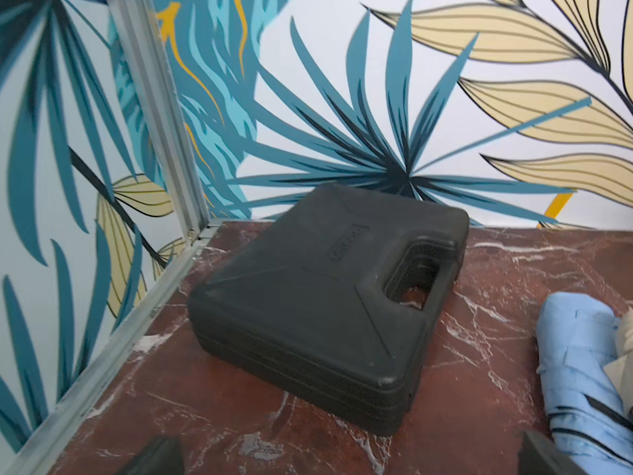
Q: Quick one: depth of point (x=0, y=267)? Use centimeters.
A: about 30.2cm
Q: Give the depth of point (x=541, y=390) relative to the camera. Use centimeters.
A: about 25.8cm
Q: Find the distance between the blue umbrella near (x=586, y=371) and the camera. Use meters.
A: about 0.223m
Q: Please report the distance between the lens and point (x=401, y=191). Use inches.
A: about 19.1in
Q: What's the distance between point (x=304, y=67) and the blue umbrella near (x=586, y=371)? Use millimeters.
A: about 401mm
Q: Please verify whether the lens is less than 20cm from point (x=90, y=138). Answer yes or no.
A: no
